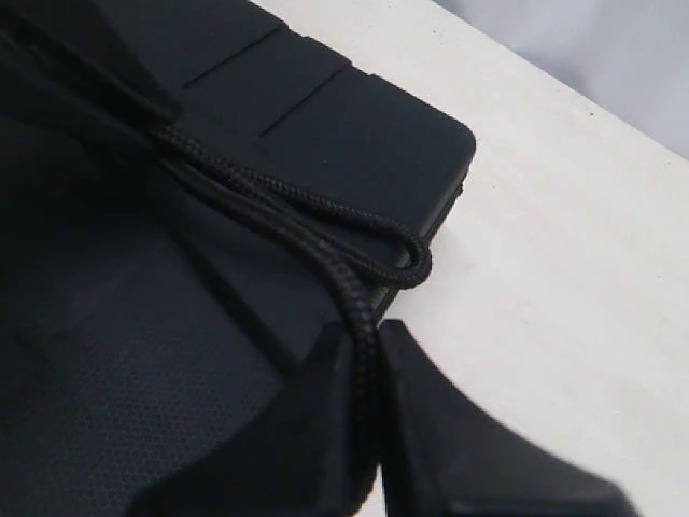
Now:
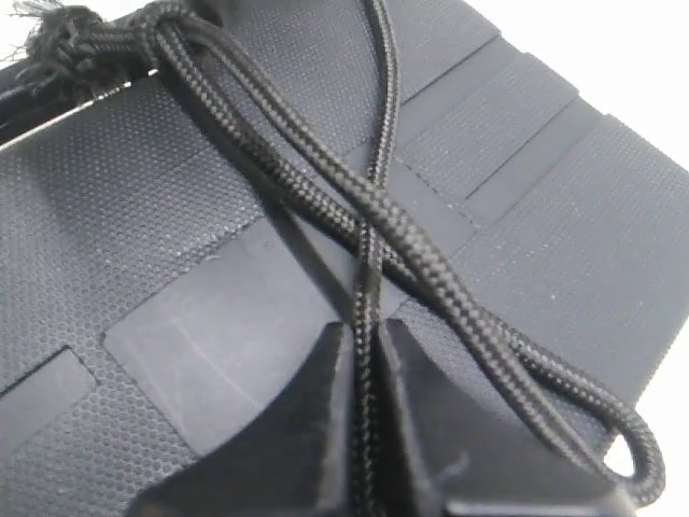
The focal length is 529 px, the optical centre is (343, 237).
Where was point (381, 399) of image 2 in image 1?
on the gripper
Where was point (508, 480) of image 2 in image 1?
on the gripper
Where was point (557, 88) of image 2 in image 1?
[332, 59]
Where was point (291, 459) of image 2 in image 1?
on the gripper
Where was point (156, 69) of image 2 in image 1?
out of view
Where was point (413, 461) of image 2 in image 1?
on the gripper
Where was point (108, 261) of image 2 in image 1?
out of view
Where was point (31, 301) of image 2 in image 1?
out of view
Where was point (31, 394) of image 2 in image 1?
out of view
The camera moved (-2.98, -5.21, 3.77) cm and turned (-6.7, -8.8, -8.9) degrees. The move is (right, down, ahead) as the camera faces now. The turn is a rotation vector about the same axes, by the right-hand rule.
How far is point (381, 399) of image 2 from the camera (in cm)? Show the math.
Match in image 1: it moves with the camera, so can't triangulate
Depth by eye ≈ 10.1 cm
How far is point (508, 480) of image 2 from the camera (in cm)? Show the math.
Match in image 1: it moves with the camera, so can't triangulate
Depth by eye ≈ 5.7 cm
